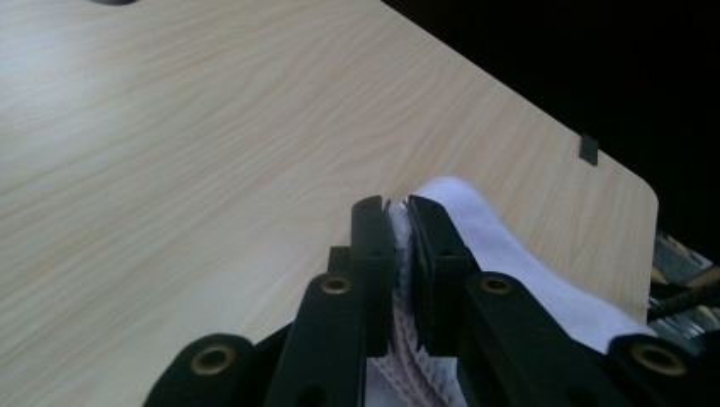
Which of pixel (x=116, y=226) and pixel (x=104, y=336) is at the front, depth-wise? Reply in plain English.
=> Pixel (x=104, y=336) sits closer.
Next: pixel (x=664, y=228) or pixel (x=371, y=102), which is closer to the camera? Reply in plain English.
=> I'd say pixel (x=371, y=102).
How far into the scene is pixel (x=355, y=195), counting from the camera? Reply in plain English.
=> It's roughly 26.9 cm from the lens.
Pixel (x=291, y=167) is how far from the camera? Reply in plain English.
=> That's 26.6 cm.
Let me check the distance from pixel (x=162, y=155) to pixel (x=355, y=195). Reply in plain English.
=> roughly 13.2 cm
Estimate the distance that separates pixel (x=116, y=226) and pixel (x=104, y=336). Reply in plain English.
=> It's about 6.1 cm.
